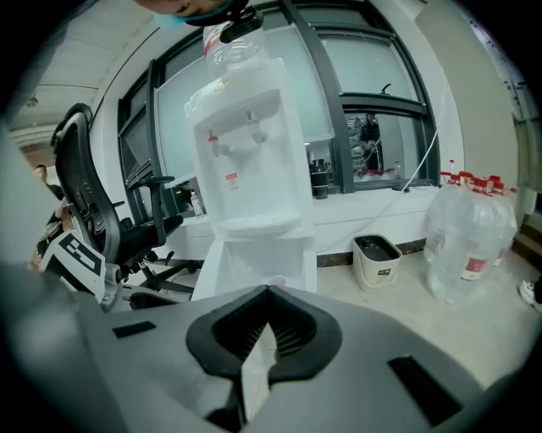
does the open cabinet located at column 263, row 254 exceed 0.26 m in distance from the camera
Yep

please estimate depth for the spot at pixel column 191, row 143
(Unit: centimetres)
28.8 cm

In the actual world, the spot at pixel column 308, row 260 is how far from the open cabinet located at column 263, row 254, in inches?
7.0 in

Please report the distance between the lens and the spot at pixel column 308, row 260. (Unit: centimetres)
36.1 cm

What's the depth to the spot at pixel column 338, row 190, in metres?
0.809 m

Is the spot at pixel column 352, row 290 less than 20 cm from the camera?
Nope

